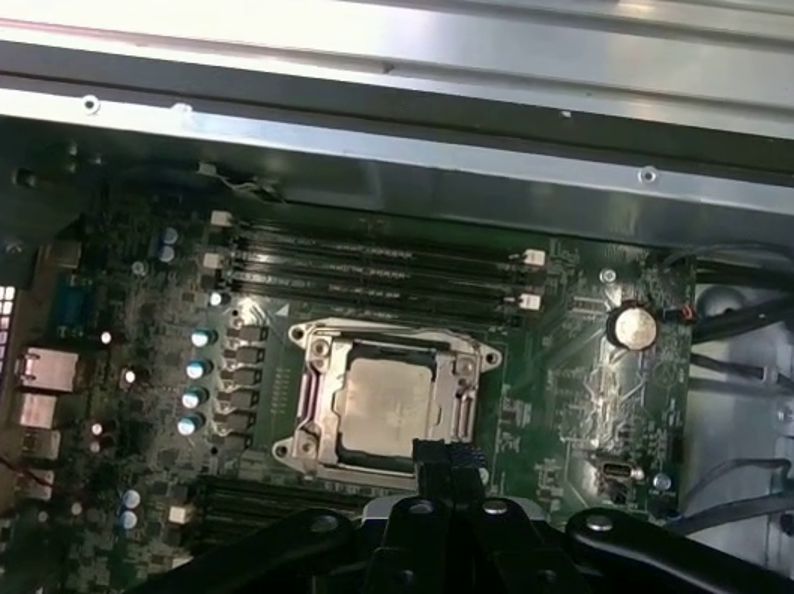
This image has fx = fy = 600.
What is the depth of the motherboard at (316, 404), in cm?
27.8
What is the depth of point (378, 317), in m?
0.291
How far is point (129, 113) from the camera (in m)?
0.147
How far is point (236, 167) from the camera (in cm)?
25.6
